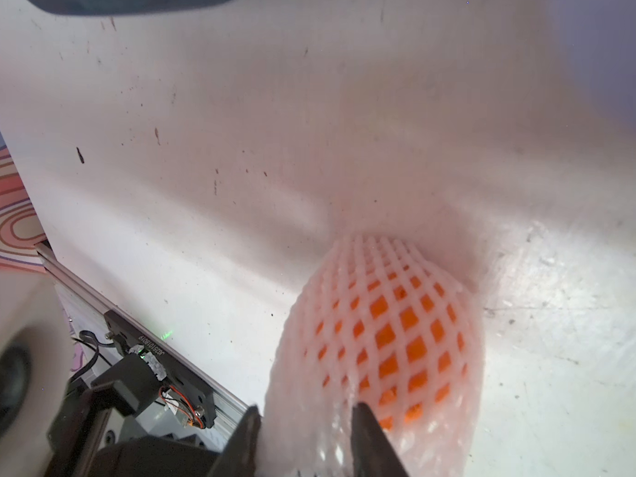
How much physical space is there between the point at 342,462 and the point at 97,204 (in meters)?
0.330

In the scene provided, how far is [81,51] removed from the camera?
8.61 inches

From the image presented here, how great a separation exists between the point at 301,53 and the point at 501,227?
10.5cm

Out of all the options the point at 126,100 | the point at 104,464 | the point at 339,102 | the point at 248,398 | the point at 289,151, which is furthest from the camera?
the point at 248,398

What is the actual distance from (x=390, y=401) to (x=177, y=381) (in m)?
0.335

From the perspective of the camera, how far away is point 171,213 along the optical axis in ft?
0.780

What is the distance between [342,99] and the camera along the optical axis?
0.435ft

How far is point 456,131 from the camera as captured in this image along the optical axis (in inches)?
4.54

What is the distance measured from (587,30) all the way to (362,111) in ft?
0.230

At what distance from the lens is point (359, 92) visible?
128 mm

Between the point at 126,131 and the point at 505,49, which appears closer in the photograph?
the point at 505,49

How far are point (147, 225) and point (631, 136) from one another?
0.979ft

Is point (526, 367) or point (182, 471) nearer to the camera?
point (182, 471)

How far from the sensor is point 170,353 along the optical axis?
14.13 inches

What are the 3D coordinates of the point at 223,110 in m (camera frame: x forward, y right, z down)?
(0.169, -0.052, -0.065)

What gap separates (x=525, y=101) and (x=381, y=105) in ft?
0.158

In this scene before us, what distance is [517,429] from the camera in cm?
15.0

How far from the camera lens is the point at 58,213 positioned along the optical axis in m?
0.378

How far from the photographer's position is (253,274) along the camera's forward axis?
8.41 inches

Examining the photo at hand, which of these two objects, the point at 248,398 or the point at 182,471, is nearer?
the point at 182,471

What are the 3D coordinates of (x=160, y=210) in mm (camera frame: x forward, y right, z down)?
(246, -128, -20)

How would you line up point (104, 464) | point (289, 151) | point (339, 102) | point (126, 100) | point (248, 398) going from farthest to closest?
1. point (248, 398)
2. point (126, 100)
3. point (289, 151)
4. point (339, 102)
5. point (104, 464)

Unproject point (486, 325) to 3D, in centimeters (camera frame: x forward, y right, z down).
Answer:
(13.8, 7.5, 3.6)
